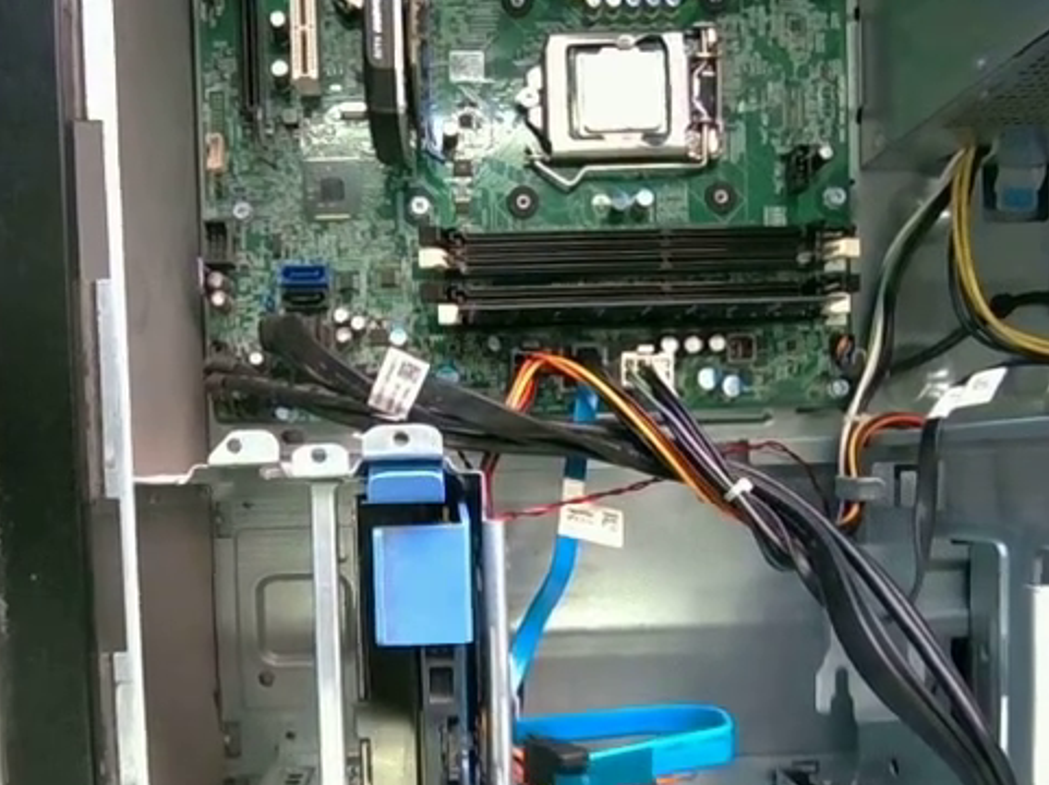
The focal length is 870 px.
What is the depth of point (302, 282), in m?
0.315
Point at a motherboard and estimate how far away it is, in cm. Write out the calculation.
Pixel: (474, 175)
Edges: (203, 197), (851, 197)
Span in the image = 851 - 203 = 648 px
True span ≈ 24.2 cm
Depth = focal length * true span / span in the image = 870 * 24.2 / 648 = 32.5 cm
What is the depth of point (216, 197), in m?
0.319
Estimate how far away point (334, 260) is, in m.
0.321
